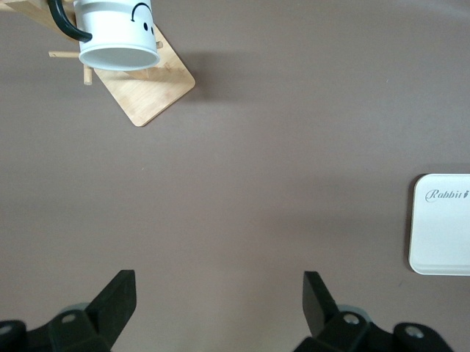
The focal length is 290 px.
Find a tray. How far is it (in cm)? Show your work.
Position in the image: (441, 224)
Edges: (438, 174), (438, 275)
Size in pixels = 275 − 174 = 101 px
True size ≈ 22.4 cm
Depth = focal length × true size ÷ size in pixels = 290 × 22.4 ÷ 101 = 64.3 cm
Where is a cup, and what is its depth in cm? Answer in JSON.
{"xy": [117, 32], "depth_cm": 31.4}
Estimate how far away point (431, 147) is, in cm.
58.9
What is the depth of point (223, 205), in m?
0.627
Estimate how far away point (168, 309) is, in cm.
66.4
